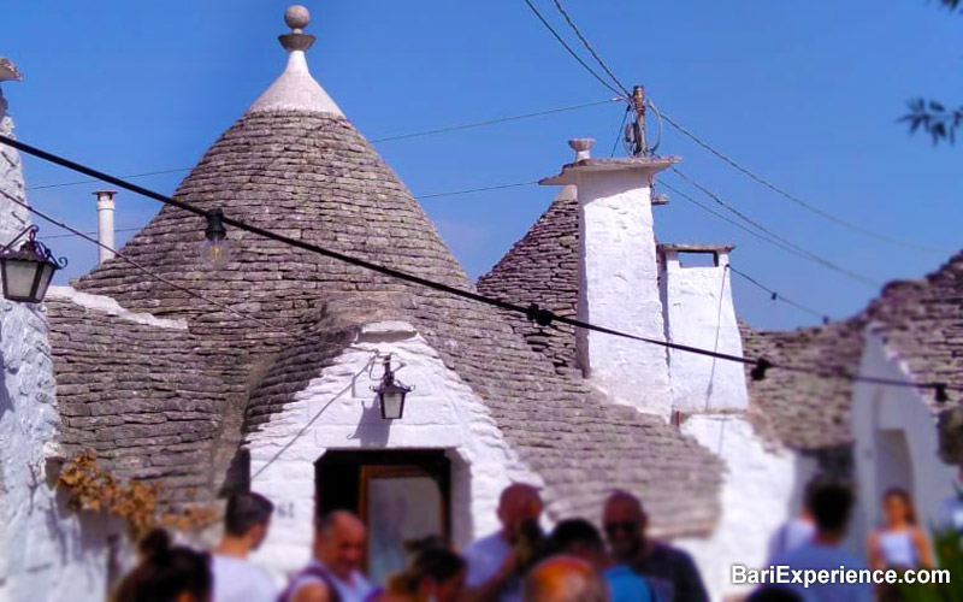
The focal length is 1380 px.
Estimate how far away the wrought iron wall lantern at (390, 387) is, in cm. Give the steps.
Edges: (388, 354), (395, 419)
Real span ≈ 38.8 cm
Apparent span = √((395 − 388)² + (419 − 354)²) = 65 px
Depth = focal length × real span / apparent span = 1380 × 38.8 / 65 = 823.8 cm
